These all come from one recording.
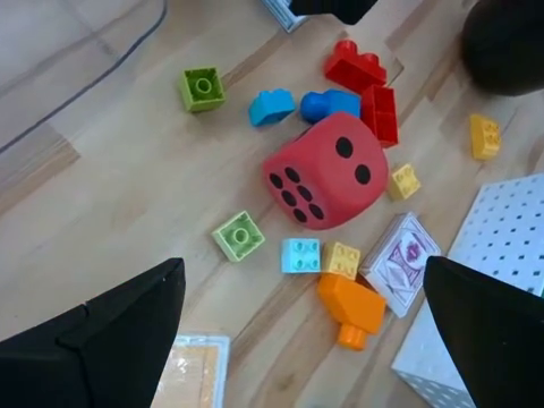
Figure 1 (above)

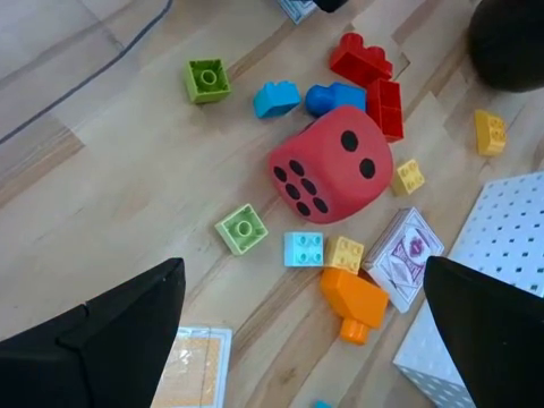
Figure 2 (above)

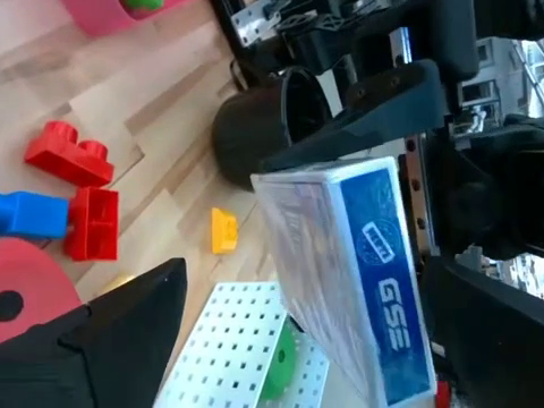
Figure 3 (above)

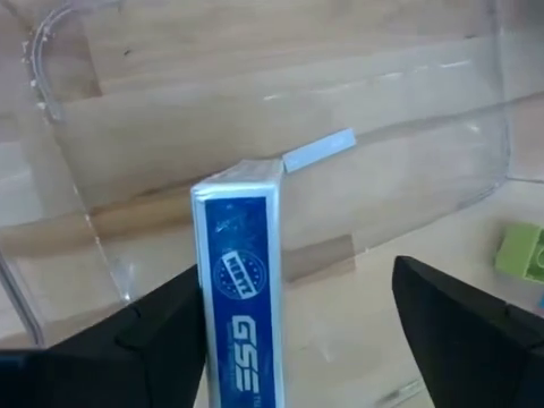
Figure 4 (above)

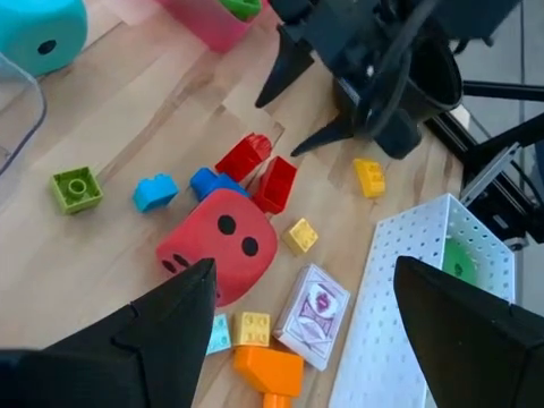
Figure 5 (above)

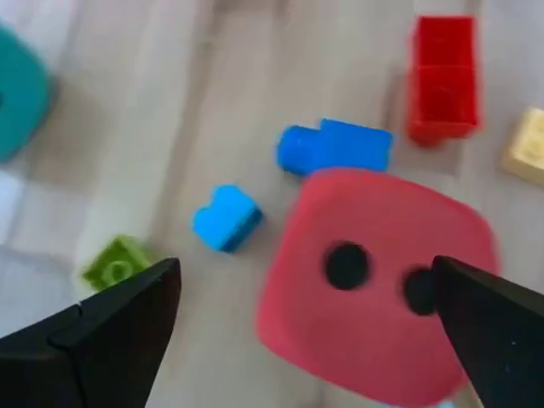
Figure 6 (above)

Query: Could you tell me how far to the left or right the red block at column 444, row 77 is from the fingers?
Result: Right: 7.7 cm
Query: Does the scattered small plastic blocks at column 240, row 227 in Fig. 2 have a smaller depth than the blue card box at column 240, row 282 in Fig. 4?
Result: No
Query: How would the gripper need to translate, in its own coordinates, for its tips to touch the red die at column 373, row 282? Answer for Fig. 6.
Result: Right: 2.5 cm / down: 1.4 cm / forward: 1.7 cm
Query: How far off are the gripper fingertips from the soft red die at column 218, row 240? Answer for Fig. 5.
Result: Around 20.3 cm
